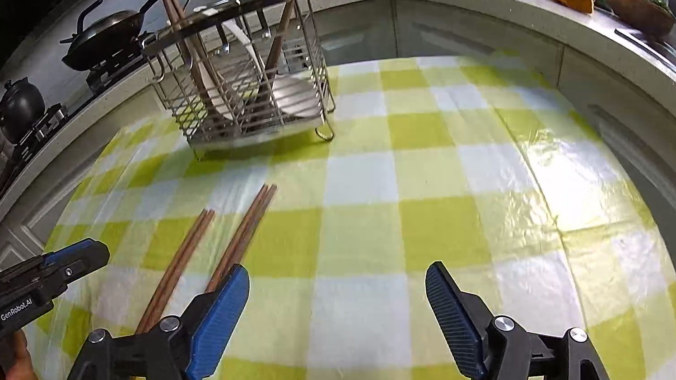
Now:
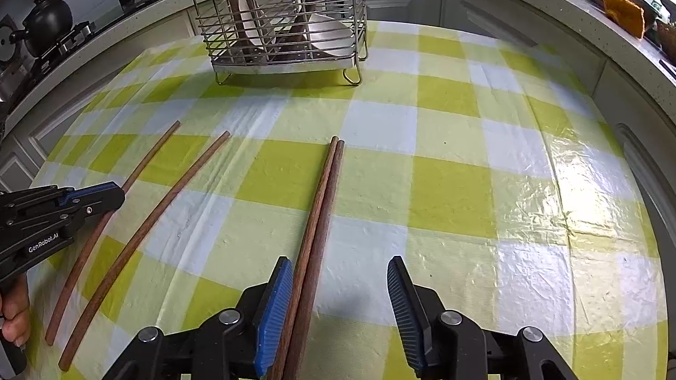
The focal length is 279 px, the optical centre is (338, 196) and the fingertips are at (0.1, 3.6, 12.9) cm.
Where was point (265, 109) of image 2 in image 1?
[248, 182]
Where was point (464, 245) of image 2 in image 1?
[463, 277]
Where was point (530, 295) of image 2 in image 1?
[536, 306]
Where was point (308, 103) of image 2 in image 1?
[288, 168]
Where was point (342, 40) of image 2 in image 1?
[308, 101]
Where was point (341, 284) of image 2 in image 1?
[355, 339]
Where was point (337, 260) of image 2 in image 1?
[347, 318]
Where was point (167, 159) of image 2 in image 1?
[165, 245]
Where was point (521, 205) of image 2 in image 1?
[510, 223]
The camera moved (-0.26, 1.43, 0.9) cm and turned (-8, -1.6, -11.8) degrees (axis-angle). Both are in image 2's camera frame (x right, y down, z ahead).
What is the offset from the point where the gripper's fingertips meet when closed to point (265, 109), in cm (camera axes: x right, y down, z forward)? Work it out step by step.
Same point in image 1: (248, 182)
Lens distortion: too large to triangulate
Estimated depth ≈ 23.9 cm
Right of the camera ≈ -6.7 cm
Down from the camera ≈ -8.0 cm
Offset = (right, down, depth) − fingertips = (-6.7, -8.0, 23.9) − (0.1, 3.6, 12.9) = (-6.8, -11.6, 11.0) cm
Is that point where the fingertips would close? no
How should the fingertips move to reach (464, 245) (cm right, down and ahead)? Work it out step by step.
Same point in image 1: (463, 277)
Lens distortion: too large to triangulate
Estimated depth ≈ 15.0 cm
Right of the camera ≈ 7.4 cm
Down from the camera ≈ 2.9 cm
Offset = (right, down, depth) − fingertips = (7.4, 2.9, 15.0) − (0.1, 3.6, 12.9) = (7.3, -0.7, 2.1) cm
Is that point where the fingertips would close? no
